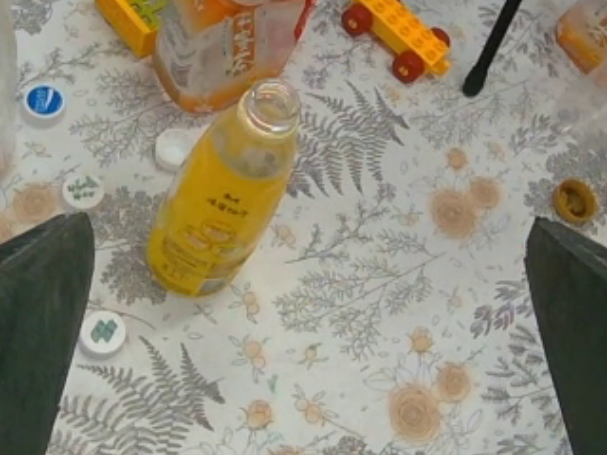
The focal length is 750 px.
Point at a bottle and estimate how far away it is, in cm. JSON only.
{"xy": [215, 213], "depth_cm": 41.5}
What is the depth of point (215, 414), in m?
0.493
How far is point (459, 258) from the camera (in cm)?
61.4
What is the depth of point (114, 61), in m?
0.594
